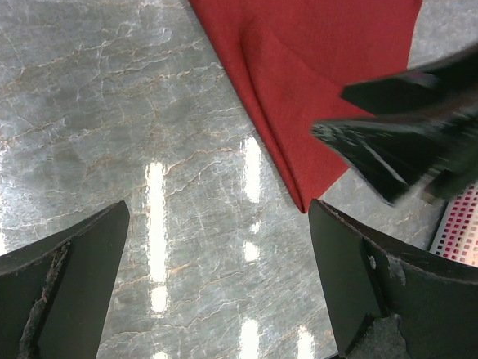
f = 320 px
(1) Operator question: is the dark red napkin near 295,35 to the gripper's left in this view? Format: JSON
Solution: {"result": false}
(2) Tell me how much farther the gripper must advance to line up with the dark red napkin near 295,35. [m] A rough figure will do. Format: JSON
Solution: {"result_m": 0.25}
